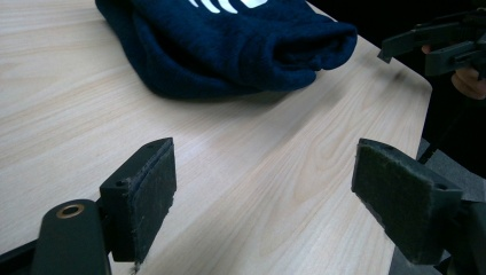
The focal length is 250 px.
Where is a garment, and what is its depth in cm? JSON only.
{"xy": [229, 47], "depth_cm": 16.6}
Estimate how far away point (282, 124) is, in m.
0.203
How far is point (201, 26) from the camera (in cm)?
17.3
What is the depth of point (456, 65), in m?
0.233
